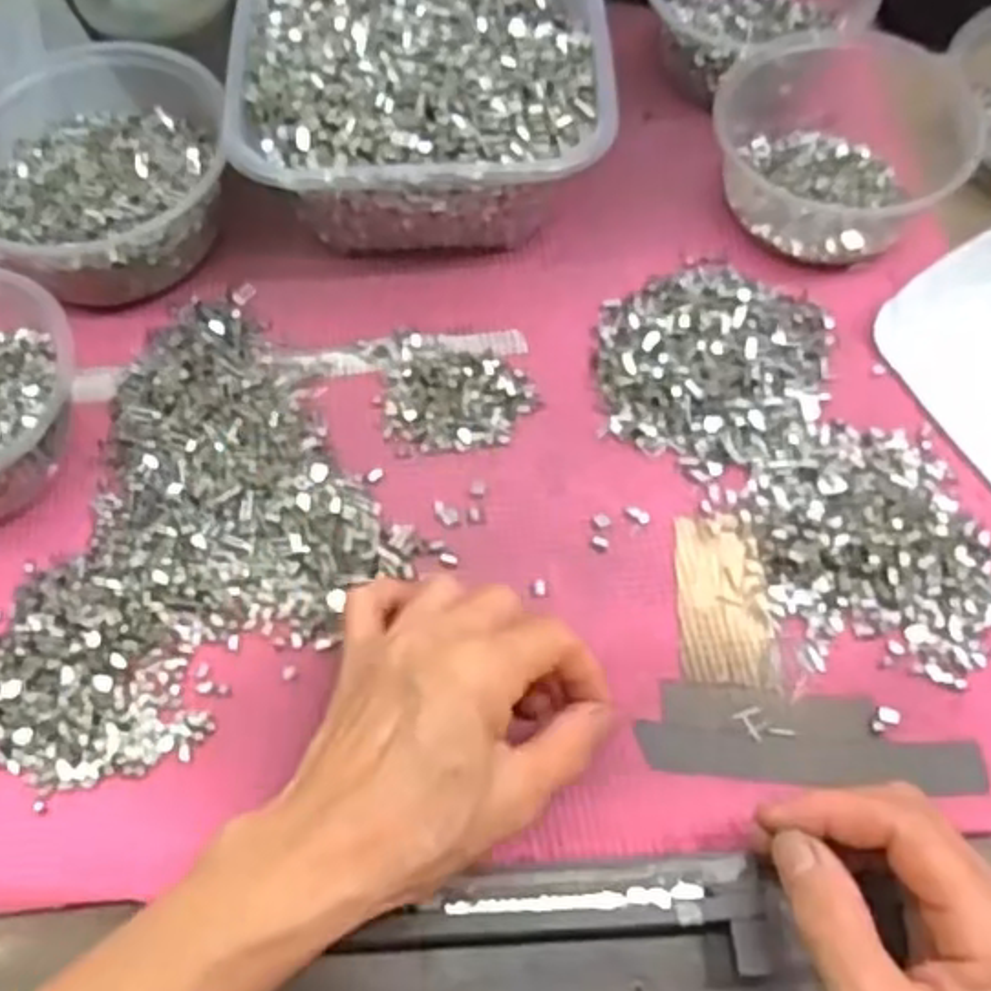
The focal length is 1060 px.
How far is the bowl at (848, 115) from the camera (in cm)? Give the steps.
Edge pixels: (714, 136), (985, 136)
Real size ~ 13.1 cm
Size in pixels = 985 - 714 = 271 px
Distance = focal length * real size / size in pixels = 1060 * 13.1 / 271 = 51.2 cm
